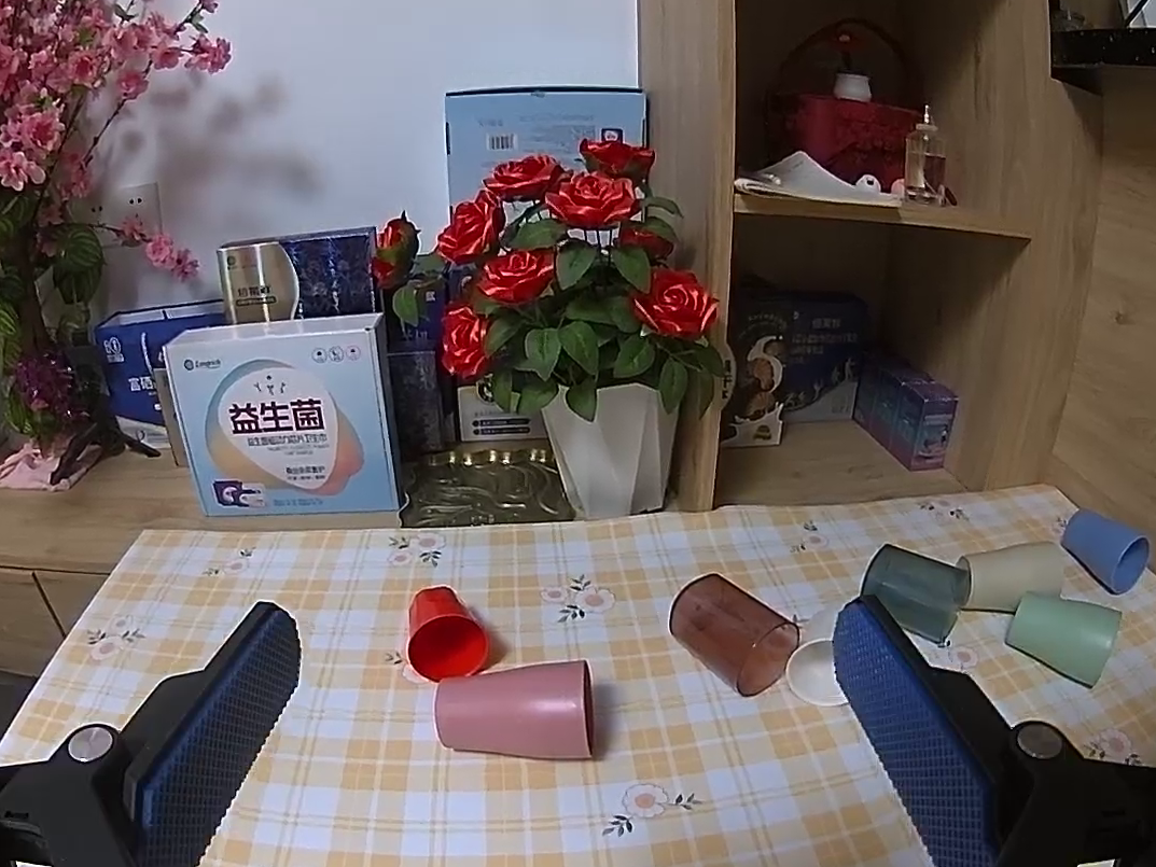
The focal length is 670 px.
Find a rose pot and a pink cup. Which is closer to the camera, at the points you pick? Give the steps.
Rose pot: at (617, 458), depth ≈ 71.7 cm
Pink cup: at (533, 711), depth ≈ 40.6 cm
Comparison: 40.6 < 71.7
Closer to the camera: pink cup
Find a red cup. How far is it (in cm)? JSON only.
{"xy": [444, 647], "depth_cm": 51.2}
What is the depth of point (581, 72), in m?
0.872
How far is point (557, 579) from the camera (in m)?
0.632
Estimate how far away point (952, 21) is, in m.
0.688
